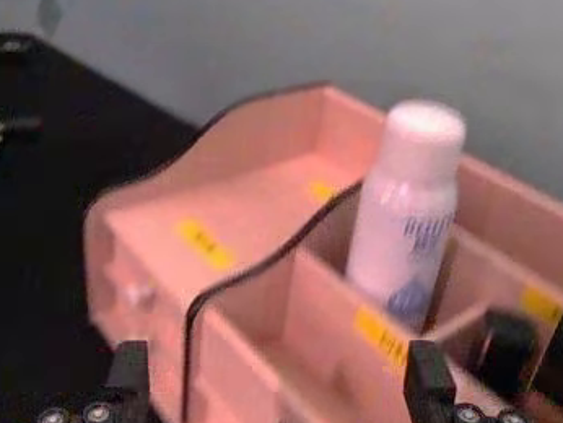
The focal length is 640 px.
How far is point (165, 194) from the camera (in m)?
0.410
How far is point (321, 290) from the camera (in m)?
0.323
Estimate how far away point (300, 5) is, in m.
0.550
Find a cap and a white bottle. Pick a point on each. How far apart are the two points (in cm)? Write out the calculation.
Cap: pixel (423, 137), depth ≈ 27.1 cm
White bottle: pixel (409, 191), depth ≈ 28.2 cm
Offset in the image plane ≈ 2.4 cm
Depth offset = 28.2 - 27.1 = 1.1 cm
Straight-line distance = sqrt(offset in the image plane^2 + depth offset^2) = sqrt(2.4^2 + 1.1^2) = 2.6 cm
